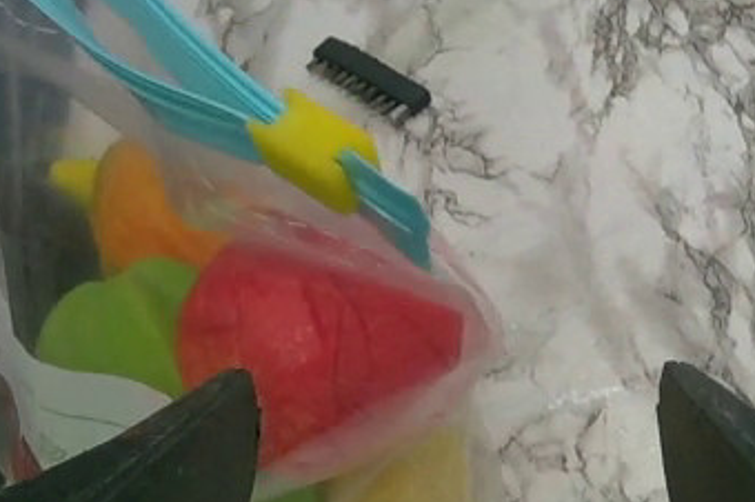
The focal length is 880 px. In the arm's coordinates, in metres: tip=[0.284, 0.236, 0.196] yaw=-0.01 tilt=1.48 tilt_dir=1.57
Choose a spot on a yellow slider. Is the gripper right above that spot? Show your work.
Yellow slider: pixel (314, 145)
Where the gripper would land: (454, 386)
Offset right in the image ~ -0.009 m
Offset up in the image ~ 0.002 m
Image right, in the arm's axes = (cos(yaw), sin(yaw)) = (cos(-0.01), sin(-0.01)) = (1.000, -0.010)
Image up, in the arm's axes = (-sin(yaw), cos(yaw)) = (0.010, 1.000)
Move = offset right * image right + offset up * image up = -0.009 * (1.000, -0.010) + 0.002 * (0.010, 1.000) = (-0.009, 0.002) m
Target = tip + move = (0.284, 0.236) + (-0.009, 0.002) = (0.275, 0.238) m
Length of the move = sqrt((-0.009)**2 + 0.002**2) = 0.009 m
Lined up (within 0.02 m)? 0.009 < 0.02, so yes
